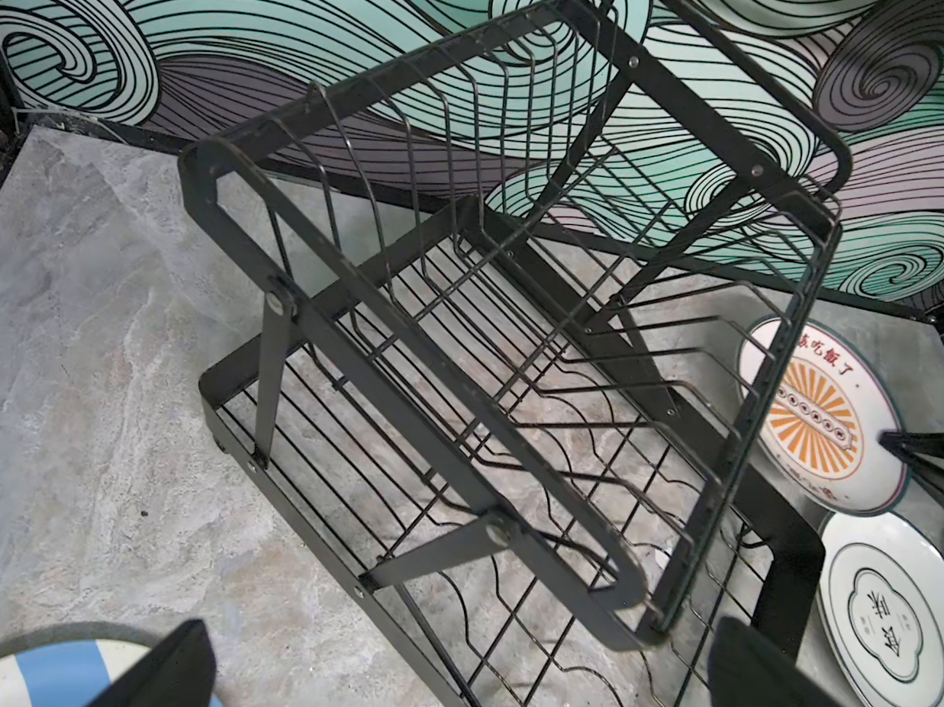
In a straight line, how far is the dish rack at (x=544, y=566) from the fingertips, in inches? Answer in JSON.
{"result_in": 2.4}
